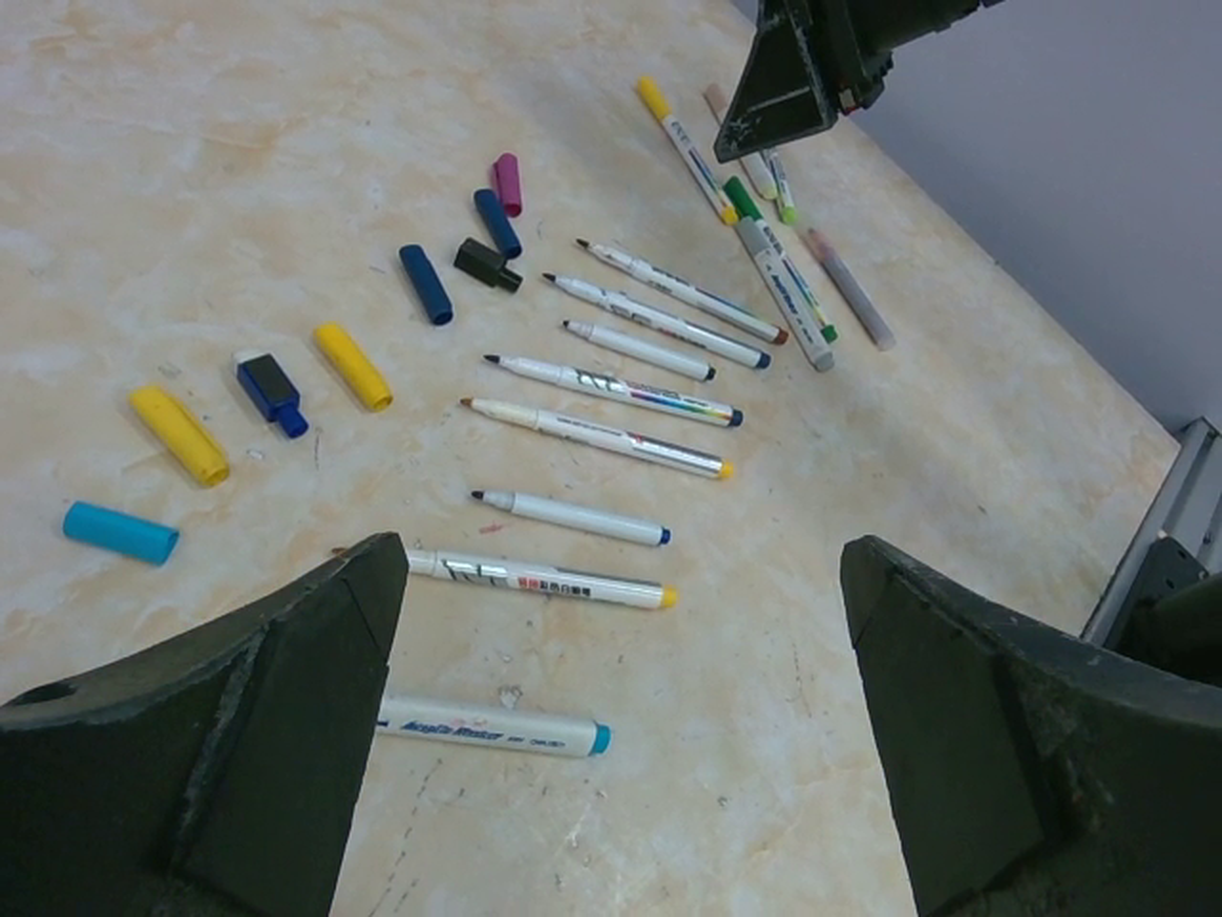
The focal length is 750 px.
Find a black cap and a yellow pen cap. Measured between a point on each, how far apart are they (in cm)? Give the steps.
Black cap: at (478, 258), depth ≈ 36.5 cm
Yellow pen cap: at (159, 409), depth ≈ 26.0 cm
Offset across the image ≈ 12.3 cm
Depth offset = 36.5 - 26.0 = 10.5 cm
Straight-line distance = √(offset across the image² + depth offset²) = √(12.3² + 10.5²) = 16.2 cm
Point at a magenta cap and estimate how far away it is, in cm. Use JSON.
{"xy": [506, 167], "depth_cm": 41.8}
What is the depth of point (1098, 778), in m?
0.068
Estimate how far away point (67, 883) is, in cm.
6.4
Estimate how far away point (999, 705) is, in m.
0.086
